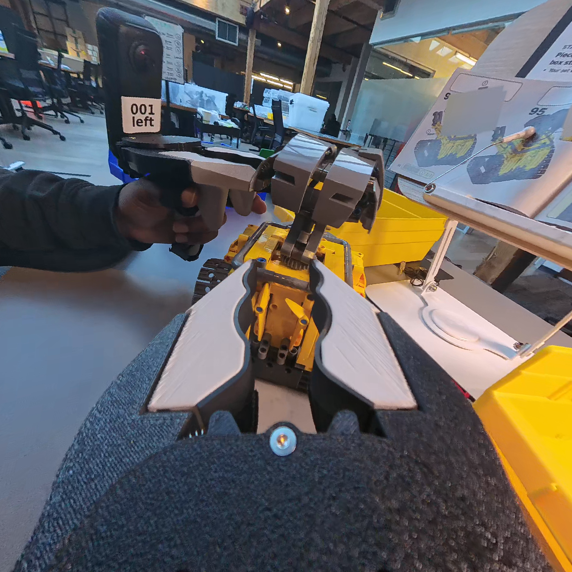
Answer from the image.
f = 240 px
[request] Would you say the spot at <230, 366> is behind the spot at <433, 100>, depth-wise, from the camera's view? True or false?
[reply] False
[request] camera to the grey table at <62, 309> longer than camera to the yellow tracked model at <278, 312>? True or false?
[reply] True
[request] Estimate the real-world distance between the grey table at <62, 309> and the spot at <396, 258>. (Unit: inches) Digits only.
[reply] 20.1
[request] In terms of depth, which comes first from the camera: the spot at <488, 346> or the spot at <488, 504>?
[reply] spot at <488, 504>
[request] Is it the spot at <396, 258> or the spot at <15, 276> that's closer to the camera?
[reply] spot at <15, 276>
[request] Please estimate how far the yellow tracked model at <278, 312> lies from the spot at <488, 504>. (Unit: inches) Digits only.
[reply] 5.7
